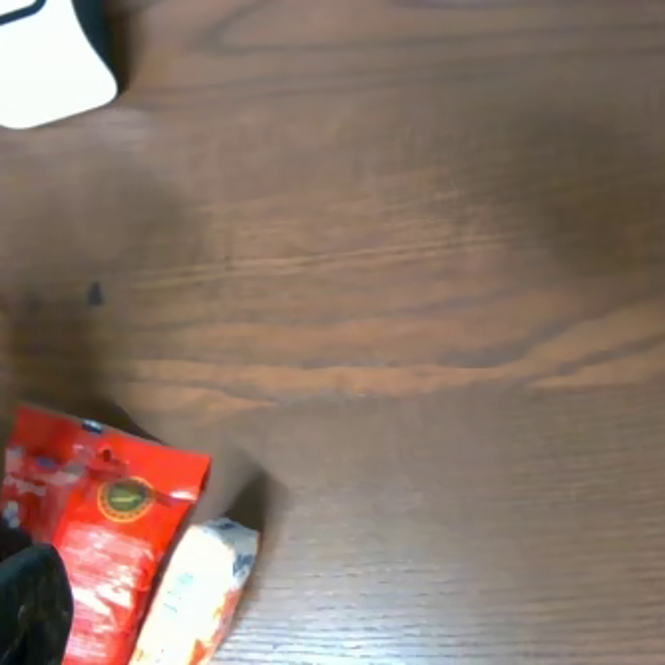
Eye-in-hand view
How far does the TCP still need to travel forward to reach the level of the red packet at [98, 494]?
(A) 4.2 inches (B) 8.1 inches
B
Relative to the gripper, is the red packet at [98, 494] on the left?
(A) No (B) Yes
B
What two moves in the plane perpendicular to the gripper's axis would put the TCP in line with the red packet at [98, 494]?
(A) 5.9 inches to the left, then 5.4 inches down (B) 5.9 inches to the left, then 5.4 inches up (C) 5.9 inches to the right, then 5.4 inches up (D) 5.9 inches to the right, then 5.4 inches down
A
